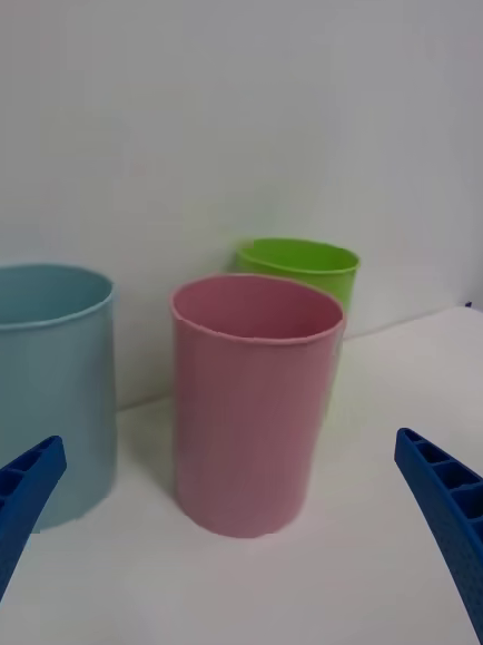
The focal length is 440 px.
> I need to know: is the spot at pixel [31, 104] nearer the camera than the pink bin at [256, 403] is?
No.
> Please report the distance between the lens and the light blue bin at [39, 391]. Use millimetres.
~365 mm.
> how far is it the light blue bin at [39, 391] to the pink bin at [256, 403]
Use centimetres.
~18.3 cm.
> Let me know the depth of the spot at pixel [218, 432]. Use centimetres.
~38.5 cm.
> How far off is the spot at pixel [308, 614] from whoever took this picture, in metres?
~0.369 m.
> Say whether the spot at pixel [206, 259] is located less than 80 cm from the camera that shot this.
Yes.
